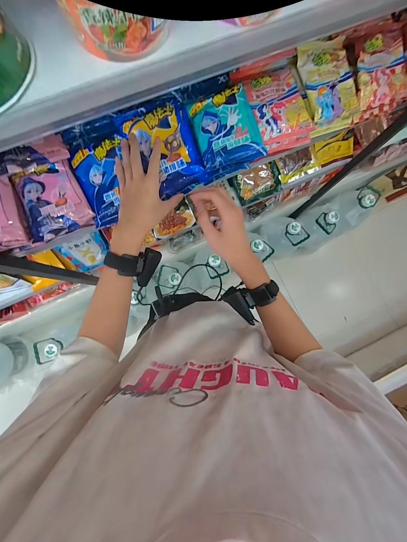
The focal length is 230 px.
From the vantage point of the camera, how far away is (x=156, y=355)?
31.3cm

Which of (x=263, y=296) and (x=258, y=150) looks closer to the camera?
(x=263, y=296)

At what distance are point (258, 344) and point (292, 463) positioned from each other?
0.269 meters

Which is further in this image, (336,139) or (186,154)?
(336,139)

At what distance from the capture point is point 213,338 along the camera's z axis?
394 millimetres

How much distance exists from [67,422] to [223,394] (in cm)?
16.0

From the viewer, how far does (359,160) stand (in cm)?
90.5

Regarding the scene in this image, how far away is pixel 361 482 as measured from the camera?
0.174 metres

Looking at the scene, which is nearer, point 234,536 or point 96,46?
point 234,536

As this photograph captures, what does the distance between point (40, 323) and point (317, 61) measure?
1806 mm

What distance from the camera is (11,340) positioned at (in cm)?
134.8

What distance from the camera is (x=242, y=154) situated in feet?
1.537

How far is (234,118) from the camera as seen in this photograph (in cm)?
46.9

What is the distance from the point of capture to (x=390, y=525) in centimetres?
15.5

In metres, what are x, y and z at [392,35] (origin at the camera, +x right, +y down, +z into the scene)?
(0.433, -0.538, 0.527)

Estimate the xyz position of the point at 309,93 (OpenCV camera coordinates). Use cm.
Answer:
(22.9, -38.4, 50.0)

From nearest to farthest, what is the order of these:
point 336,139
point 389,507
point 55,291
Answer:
point 389,507
point 336,139
point 55,291

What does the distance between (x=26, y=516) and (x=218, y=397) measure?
160 millimetres

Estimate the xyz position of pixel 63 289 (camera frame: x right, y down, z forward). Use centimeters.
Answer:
(-66.0, 8.8, 108.4)

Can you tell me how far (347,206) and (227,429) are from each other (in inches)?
58.71

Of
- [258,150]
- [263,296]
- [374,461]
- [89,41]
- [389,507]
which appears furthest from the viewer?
[258,150]

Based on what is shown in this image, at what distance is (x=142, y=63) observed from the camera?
10.76 inches

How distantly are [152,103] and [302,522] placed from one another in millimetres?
613
